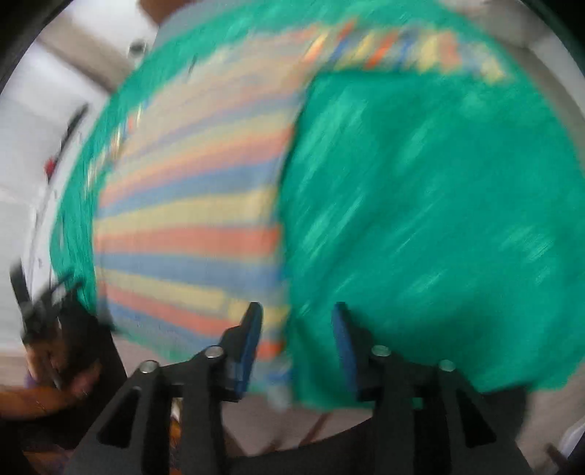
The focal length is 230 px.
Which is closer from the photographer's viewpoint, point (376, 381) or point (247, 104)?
point (376, 381)

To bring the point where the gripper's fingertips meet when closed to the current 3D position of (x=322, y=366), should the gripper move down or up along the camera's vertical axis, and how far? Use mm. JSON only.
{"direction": "down", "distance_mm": 52}

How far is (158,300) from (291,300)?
151 millimetres

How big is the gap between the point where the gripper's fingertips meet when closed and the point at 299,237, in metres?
0.055

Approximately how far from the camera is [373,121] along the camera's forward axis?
0.537 ft

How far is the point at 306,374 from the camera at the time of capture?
0.161 m

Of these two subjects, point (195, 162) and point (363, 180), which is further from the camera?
point (195, 162)

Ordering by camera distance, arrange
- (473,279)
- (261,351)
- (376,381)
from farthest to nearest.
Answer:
(261,351), (473,279), (376,381)

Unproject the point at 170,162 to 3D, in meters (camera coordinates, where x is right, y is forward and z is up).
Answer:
(-0.150, 0.227, 0.106)

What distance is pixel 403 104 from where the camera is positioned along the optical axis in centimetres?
16.0

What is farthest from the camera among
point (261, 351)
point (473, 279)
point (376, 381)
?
point (261, 351)

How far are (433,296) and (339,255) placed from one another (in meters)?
0.071

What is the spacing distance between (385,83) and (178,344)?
13.62 inches

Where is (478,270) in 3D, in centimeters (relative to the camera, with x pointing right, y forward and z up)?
(12.6, 11.7, -1.4)

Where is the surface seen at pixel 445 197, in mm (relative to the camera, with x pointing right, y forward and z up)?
(109, 133, 38)

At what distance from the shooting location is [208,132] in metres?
0.216

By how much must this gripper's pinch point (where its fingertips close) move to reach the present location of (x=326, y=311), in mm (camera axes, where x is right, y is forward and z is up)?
(21, 25, -7)

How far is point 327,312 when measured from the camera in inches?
6.07

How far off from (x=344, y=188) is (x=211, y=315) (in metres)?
0.150

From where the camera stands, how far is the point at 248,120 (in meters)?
0.198

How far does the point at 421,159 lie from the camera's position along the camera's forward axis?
0.145 m

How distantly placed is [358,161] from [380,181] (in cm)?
2.4

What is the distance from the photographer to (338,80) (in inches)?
7.20

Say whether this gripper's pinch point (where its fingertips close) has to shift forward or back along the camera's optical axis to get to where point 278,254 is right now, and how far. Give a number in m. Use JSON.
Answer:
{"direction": "forward", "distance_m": 0.036}

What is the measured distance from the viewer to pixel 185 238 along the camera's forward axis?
191 millimetres

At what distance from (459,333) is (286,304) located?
0.131 metres
